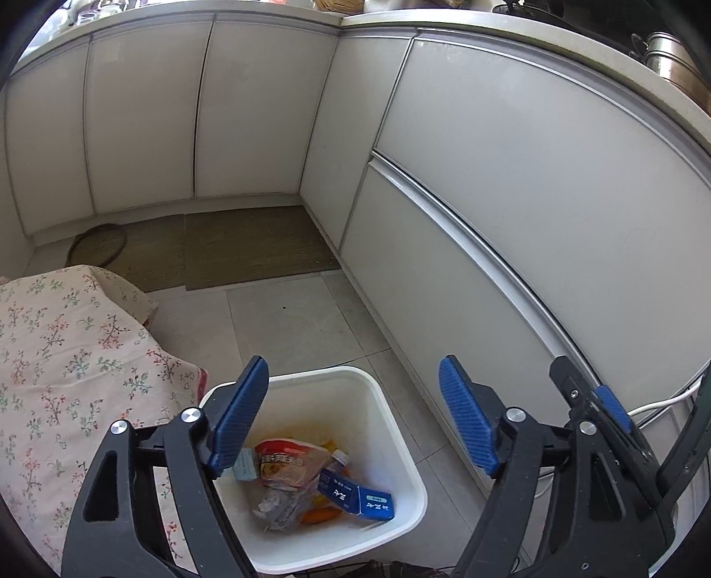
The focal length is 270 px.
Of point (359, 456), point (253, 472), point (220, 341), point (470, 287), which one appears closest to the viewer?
point (253, 472)

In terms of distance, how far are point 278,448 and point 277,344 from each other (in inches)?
11.01

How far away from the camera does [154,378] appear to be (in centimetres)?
24.9

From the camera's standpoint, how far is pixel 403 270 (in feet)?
1.837

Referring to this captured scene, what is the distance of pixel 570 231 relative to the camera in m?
0.261

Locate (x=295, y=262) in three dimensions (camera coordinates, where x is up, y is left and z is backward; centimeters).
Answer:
(8.8, 18.9, -84.5)

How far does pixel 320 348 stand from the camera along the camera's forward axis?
2.162ft

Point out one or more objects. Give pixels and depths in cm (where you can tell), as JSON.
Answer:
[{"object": "brown mat", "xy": [249, 244], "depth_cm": 84.3}, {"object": "red snack packet", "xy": [289, 459], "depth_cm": 38.2}, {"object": "floral cloth", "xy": [67, 365]}, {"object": "blue carton", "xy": [356, 491], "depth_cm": 26.4}, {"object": "white trash bin", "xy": [391, 427], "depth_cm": 29.7}]

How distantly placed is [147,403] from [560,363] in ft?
1.265

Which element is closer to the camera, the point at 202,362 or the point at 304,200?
the point at 202,362

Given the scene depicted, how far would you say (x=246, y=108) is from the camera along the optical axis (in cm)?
66.4

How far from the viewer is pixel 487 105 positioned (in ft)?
1.030

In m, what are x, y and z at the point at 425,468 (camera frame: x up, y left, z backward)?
(-0.392, -0.154, -0.499)

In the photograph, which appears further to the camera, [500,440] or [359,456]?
[359,456]

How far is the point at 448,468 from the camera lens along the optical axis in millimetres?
504

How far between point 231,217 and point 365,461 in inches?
35.27

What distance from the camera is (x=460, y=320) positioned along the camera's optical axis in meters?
0.446

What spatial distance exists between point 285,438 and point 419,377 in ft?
0.999
